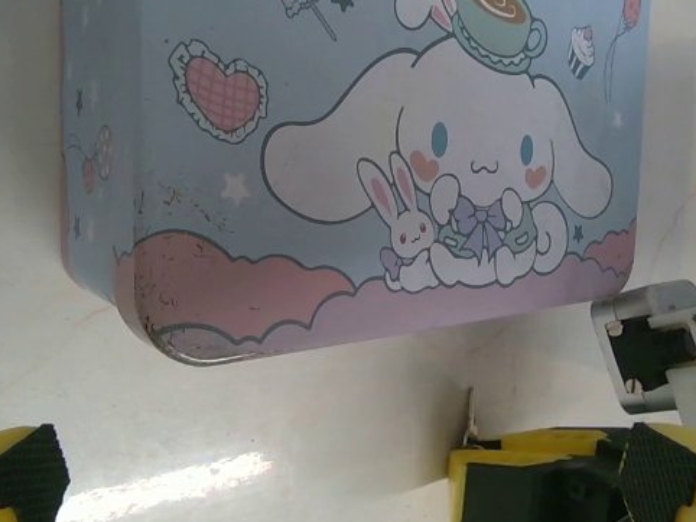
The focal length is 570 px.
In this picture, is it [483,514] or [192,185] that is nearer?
[192,185]

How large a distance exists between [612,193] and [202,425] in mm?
155

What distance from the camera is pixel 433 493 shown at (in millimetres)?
262

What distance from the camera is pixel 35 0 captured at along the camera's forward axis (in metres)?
0.144

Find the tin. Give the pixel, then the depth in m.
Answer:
(358, 113), 0.120 m

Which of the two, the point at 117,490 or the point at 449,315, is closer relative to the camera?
the point at 449,315

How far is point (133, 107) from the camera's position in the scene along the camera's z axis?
3.67 inches

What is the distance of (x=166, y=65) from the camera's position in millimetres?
94

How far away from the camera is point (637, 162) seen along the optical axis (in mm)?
196

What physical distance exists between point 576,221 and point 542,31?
5.8 centimetres

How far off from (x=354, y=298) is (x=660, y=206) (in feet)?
1.062

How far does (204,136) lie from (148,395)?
106 millimetres

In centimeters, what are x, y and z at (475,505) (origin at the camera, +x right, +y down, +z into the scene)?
(5.1, 9.7, 23.0)

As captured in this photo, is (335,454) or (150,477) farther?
(335,454)

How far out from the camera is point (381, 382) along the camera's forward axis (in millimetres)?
236

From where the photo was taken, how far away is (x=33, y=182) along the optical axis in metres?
0.149

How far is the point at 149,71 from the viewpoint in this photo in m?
0.093

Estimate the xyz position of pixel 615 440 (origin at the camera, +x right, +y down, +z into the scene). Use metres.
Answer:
(0.110, 0.074, 0.238)
